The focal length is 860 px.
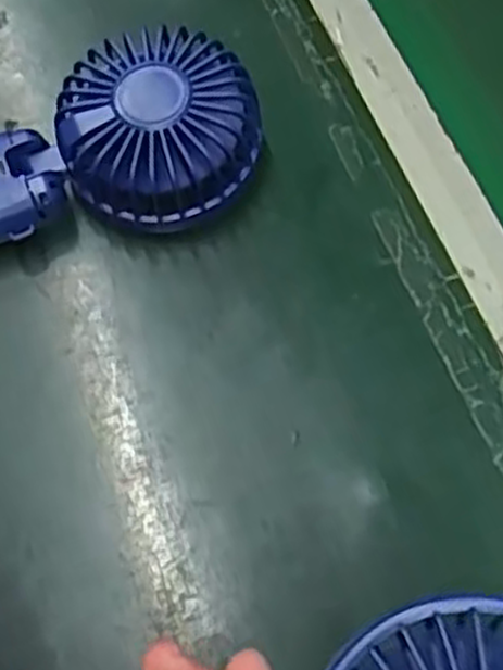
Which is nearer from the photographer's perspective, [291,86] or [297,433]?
[297,433]

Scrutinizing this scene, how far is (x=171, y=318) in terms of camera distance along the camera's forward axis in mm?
363

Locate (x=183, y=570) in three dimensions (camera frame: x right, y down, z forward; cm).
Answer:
(-2.5, 8.3, 32.9)

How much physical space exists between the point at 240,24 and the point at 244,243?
120 millimetres

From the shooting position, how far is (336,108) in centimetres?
39.5

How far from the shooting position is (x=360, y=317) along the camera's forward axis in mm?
363

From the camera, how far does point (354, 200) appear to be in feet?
1.237

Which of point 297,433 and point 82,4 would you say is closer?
point 297,433

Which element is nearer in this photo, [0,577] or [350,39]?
[0,577]

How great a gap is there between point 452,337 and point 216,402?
0.326 feet

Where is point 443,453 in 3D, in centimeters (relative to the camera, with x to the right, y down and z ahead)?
(7.2, 4.3, 34.7)

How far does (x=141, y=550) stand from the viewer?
0.331 m

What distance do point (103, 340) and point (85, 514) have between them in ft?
0.220

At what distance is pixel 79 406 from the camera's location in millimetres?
346

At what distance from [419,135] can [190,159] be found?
4.69 inches

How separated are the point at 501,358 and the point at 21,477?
19.4 cm

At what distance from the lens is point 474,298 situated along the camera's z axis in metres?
0.372

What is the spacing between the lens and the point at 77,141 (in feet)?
1.118

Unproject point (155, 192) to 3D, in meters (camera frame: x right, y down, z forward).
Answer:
(-0.039, -0.058, 0.346)

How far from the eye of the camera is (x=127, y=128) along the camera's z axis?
0.337 metres

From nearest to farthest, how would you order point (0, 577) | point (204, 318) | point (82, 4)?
point (0, 577)
point (204, 318)
point (82, 4)

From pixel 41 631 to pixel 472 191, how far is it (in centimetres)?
25.4

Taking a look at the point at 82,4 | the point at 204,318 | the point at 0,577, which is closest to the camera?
the point at 0,577
